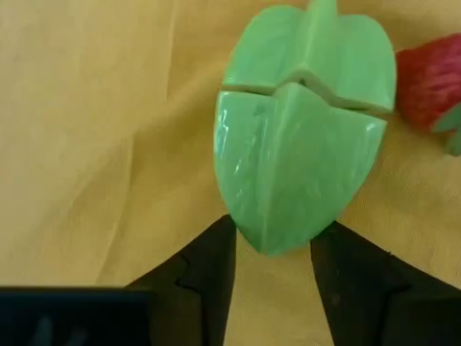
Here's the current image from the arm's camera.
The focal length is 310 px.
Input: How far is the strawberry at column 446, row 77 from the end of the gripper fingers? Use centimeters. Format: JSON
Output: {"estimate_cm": 7.1}
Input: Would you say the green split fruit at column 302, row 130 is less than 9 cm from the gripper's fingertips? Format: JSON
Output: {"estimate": true}
